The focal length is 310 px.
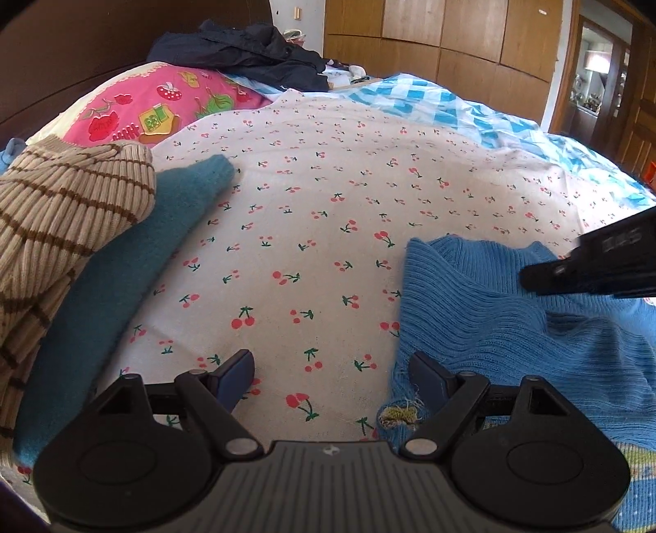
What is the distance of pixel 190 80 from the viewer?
42.6cm

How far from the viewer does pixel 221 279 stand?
0.654ft

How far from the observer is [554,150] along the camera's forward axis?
0.526 meters

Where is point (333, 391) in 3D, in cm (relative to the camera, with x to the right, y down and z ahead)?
(0.2, 5.4, 14.8)

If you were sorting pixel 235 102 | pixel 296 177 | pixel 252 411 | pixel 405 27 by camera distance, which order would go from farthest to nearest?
pixel 405 27 → pixel 235 102 → pixel 296 177 → pixel 252 411

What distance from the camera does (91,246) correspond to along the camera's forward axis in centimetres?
11.5

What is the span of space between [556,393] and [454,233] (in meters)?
0.209

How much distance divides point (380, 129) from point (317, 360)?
0.426 metres

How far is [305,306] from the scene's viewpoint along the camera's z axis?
18.7cm

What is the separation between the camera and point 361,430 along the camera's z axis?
13.4cm

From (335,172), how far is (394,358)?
0.223 metres

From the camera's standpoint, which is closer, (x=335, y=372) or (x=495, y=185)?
(x=335, y=372)

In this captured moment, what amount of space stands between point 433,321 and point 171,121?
0.445 m

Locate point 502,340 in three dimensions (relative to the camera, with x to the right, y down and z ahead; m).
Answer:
(0.100, 0.032, 0.154)

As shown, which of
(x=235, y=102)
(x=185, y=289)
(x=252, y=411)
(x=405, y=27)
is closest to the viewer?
(x=252, y=411)

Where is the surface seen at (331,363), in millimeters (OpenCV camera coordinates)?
(1, 42, 160)

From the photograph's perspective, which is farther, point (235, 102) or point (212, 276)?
point (235, 102)

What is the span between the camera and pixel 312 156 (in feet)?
1.103

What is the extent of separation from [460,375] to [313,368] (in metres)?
0.081

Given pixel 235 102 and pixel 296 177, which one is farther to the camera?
pixel 235 102

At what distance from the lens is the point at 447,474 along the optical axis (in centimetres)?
5.0

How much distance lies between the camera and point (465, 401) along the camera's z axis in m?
0.077

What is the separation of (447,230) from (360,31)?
218.6 cm
